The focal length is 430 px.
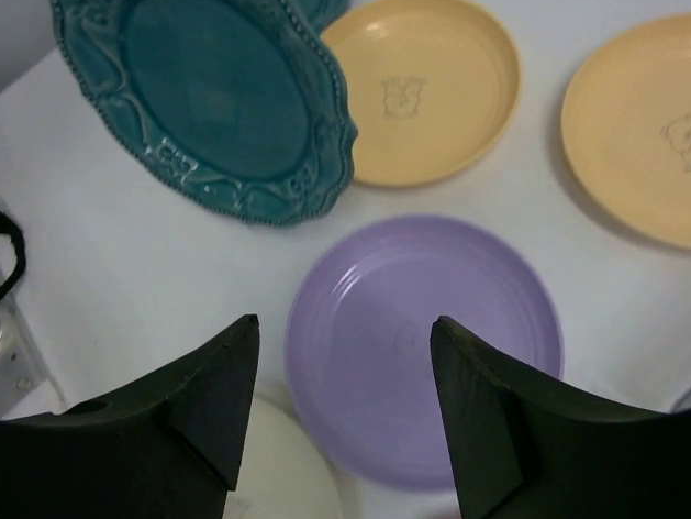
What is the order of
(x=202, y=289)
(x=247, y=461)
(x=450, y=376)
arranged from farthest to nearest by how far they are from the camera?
(x=202, y=289)
(x=247, y=461)
(x=450, y=376)

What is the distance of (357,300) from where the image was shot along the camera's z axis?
1.122 feet

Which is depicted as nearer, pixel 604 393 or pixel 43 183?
pixel 604 393

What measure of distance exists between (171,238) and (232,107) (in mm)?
170

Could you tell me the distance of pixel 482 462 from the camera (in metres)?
0.094

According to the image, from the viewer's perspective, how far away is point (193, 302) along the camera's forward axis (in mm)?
381

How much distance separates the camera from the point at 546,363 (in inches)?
11.56

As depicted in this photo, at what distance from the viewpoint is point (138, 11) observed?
9.76 inches

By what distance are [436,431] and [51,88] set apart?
557 mm

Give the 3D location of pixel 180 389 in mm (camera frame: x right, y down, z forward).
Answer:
(-32, 26, 85)

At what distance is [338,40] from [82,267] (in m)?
0.331

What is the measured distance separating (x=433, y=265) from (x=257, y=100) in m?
0.174

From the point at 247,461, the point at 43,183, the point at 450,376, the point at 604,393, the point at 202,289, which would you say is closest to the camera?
the point at 450,376

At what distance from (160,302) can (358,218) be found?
19.3 cm

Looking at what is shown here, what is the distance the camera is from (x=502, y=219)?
34.1 centimetres

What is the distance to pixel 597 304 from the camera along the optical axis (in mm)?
308

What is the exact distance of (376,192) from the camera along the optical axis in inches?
14.68

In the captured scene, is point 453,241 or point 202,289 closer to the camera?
point 453,241

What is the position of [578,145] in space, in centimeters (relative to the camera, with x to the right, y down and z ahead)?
(18.2, -8.9, 33.3)

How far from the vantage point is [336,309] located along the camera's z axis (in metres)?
0.342

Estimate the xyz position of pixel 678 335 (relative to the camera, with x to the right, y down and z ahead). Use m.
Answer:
(0.230, 0.053, 0.290)

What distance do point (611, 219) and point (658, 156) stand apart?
0.202 ft

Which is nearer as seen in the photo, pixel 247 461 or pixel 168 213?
pixel 247 461
